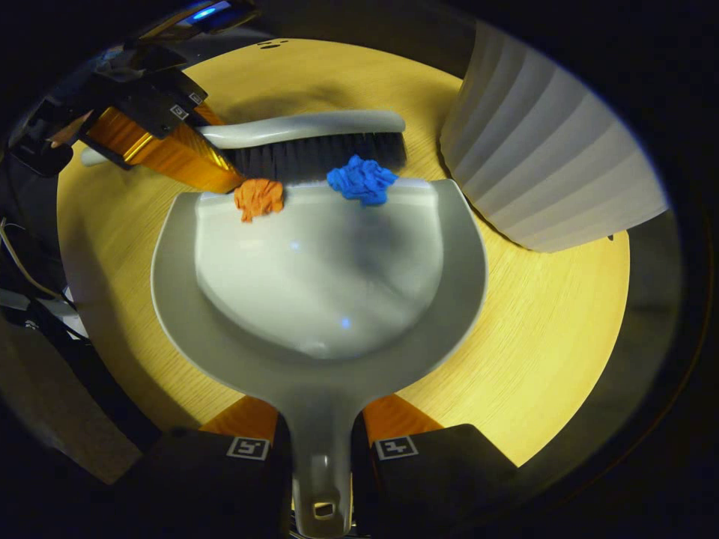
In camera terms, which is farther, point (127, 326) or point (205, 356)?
point (127, 326)

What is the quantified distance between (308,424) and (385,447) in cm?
4.0

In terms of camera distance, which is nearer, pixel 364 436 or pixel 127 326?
pixel 364 436

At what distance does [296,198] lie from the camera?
0.565ft

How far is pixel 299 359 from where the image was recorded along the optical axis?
0.142 metres

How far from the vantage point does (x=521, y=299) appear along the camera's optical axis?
0.202m

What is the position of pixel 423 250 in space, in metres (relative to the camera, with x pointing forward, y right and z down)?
(0.178, 0.049, -0.016)

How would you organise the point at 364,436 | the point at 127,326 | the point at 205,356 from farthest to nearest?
the point at 127,326 → the point at 205,356 → the point at 364,436

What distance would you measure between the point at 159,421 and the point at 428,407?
0.925 feet

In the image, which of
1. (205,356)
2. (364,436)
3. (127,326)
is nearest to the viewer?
(364,436)

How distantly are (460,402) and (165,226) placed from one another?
0.982ft

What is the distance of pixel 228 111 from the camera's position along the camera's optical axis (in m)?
0.210

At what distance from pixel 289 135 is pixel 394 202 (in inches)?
3.83

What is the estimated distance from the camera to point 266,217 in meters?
0.168

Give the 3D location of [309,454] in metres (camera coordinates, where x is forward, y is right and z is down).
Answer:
(0.069, -0.016, 0.086)

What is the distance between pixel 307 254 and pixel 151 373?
0.689 feet

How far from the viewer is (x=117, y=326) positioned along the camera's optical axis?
148 millimetres

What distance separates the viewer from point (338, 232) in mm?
173

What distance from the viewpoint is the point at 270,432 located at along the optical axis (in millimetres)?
73

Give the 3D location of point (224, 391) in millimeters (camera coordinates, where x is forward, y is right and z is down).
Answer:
(159, -113, 122)

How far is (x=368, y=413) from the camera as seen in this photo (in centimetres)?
9.3

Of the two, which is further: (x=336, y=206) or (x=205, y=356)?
(x=336, y=206)

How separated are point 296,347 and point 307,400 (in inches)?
2.04
